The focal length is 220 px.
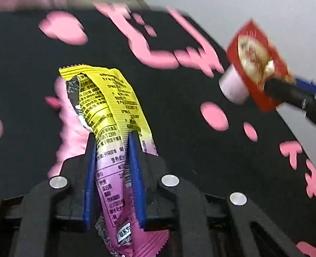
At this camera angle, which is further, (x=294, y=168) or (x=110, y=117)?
(x=294, y=168)

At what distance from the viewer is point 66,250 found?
0.157 meters

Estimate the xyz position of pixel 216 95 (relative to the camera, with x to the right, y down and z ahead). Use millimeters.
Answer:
(96, -50, 354)

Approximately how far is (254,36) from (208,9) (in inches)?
37.13

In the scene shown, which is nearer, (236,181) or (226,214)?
(226,214)

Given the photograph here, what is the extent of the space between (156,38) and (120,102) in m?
0.316

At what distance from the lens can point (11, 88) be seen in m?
0.221

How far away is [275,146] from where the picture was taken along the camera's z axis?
335mm

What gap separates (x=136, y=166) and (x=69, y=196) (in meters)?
0.031

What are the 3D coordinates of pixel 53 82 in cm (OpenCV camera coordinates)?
(-12.9, -5.5, 25.2)

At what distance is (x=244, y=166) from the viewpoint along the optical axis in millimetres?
286

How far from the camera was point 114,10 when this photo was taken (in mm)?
415

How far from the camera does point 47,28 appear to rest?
308 millimetres

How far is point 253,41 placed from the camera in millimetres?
173

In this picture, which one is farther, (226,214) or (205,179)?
(205,179)

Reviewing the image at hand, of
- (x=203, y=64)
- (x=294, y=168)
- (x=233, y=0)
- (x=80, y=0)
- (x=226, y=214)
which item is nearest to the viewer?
(x=226, y=214)

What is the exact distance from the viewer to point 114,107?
0.117m

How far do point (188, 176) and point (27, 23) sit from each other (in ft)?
1.126

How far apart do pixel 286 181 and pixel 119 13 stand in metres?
0.441

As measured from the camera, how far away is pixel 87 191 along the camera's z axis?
0.258 ft

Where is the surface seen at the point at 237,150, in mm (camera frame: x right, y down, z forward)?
(111, 34, 297)

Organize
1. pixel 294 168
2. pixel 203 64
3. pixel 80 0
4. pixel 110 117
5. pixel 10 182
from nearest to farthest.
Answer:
pixel 110 117
pixel 10 182
pixel 294 168
pixel 203 64
pixel 80 0

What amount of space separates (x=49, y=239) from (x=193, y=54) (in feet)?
1.327
